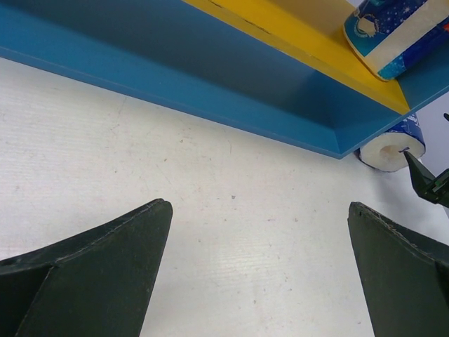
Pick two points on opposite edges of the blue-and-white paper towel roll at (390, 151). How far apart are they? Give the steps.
Real size ≈ 10.3 cm
Edges: (370, 165), (421, 131)
Apparent size = √((421 − 370)² + (165 − 131)²) = 61 px
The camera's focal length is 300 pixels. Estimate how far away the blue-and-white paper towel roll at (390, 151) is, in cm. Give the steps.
Depth = focal length × real size / apparent size = 300 × 10.3 / 61 = 50.7 cm
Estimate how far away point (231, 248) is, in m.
0.32
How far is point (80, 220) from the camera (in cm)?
24.6
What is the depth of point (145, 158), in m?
0.31
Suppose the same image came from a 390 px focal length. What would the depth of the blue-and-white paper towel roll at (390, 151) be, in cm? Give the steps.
Depth = focal length × real size / apparent size = 390 × 10.3 / 61 = 65.9 cm
